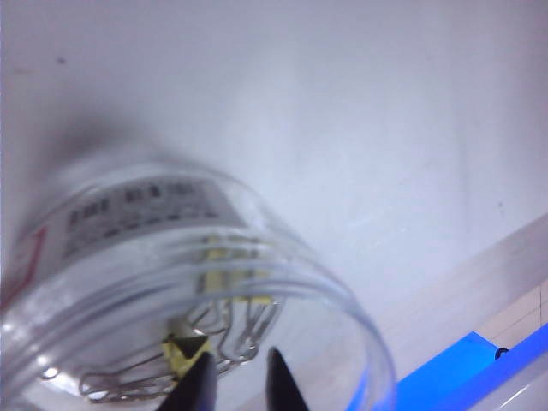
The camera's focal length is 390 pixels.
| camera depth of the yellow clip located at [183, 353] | 133 mm. |
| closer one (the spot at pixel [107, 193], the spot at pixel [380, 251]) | The spot at pixel [107, 193]. |
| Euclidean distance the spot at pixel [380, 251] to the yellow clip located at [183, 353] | 93 mm. |
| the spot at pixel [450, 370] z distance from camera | 412 mm. |
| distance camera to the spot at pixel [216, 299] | 135 mm. |
